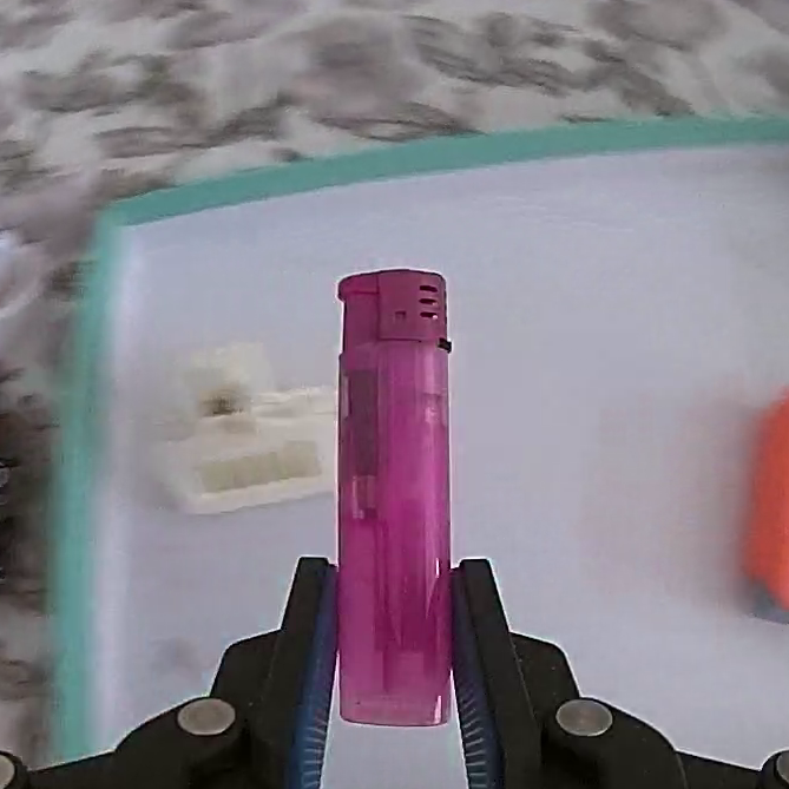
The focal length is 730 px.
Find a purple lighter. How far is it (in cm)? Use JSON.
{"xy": [394, 359], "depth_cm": 12.8}
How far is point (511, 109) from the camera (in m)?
0.290
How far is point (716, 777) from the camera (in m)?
0.069
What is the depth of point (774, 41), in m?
0.295
